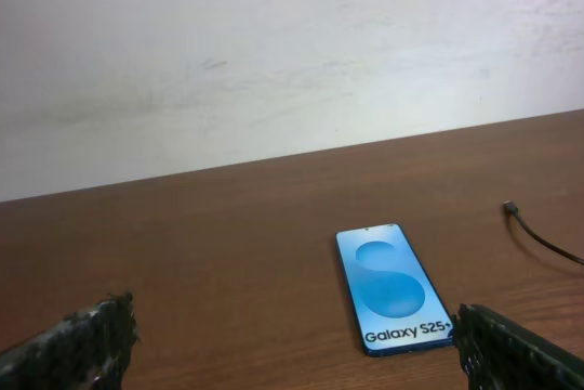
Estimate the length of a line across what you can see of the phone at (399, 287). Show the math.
Actual size ~ 7.5 cm
Opposite edges: (351, 299), (429, 280)
Size in the image = sqrt((429 - 351)**2 + (299 - 280)**2) = 80 px
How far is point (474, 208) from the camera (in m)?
0.430
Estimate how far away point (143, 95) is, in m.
0.565
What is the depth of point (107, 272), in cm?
41.2
